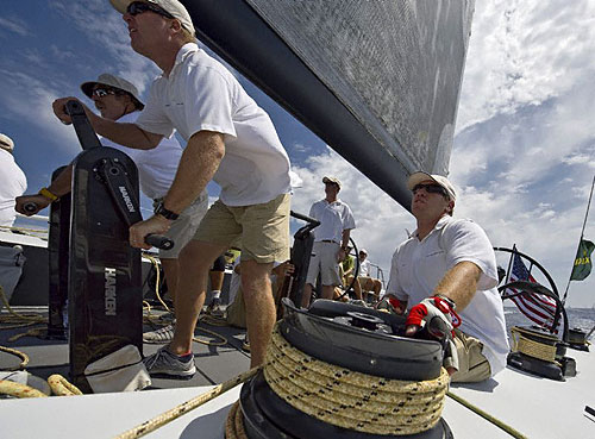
max dimension of the man wearing sunglasses at pixel (150, 176) - 1.5 m
the boat shoe at pixel (170, 364) width across - 0.1 m
more remote of the boat shoe at pixel (170, 364) and the man wearing sunglasses at pixel (150, 176) - The man wearing sunglasses
